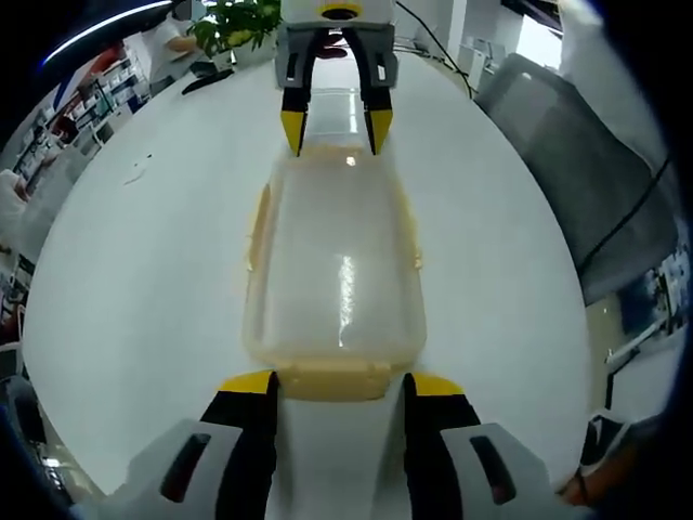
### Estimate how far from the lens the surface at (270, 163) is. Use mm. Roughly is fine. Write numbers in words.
two hundred four millimetres

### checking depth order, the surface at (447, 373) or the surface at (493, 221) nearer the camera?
the surface at (447, 373)

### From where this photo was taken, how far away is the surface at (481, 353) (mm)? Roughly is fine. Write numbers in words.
one hundred twenty-five millimetres

